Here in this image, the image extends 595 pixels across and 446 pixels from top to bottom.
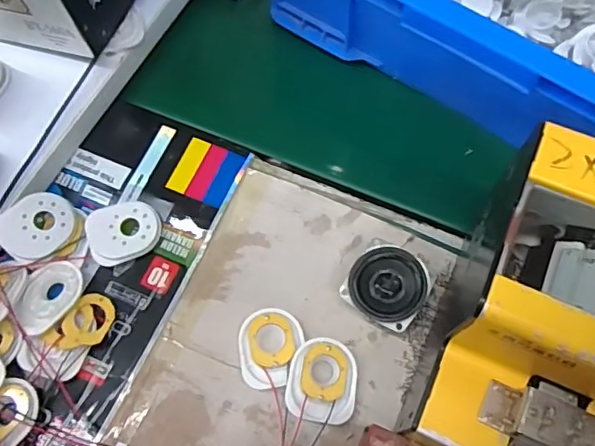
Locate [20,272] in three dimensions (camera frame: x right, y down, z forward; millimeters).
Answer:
(-213, 38, 411)

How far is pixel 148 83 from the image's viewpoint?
1.730ft

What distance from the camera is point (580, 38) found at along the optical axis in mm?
416

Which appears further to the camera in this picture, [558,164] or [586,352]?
[558,164]

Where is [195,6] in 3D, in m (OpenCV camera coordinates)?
(-0.100, -0.211, 0.529)

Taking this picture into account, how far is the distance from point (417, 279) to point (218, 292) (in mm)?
153

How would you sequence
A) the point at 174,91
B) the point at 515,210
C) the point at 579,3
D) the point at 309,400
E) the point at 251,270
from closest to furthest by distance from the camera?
the point at 515,210
the point at 309,400
the point at 251,270
the point at 579,3
the point at 174,91

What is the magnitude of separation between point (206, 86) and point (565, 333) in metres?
0.432

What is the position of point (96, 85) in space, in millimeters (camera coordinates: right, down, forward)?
(-174, -119, 465)

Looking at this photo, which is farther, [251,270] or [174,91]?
[174,91]

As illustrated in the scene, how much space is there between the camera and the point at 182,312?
1.364 feet

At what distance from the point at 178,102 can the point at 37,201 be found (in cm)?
19.4

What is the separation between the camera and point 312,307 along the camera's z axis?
416mm

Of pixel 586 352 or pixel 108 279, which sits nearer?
pixel 586 352

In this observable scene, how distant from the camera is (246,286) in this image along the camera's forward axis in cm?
42.3

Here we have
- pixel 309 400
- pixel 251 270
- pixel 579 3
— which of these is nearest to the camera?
pixel 309 400

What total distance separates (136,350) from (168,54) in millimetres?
292

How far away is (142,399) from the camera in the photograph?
1.270 feet

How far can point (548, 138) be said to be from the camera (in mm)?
302

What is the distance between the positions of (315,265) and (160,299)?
12.4 centimetres

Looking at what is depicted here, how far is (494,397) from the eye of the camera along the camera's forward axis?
1.001ft

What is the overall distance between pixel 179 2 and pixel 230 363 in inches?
13.39

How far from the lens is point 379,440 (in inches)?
13.17
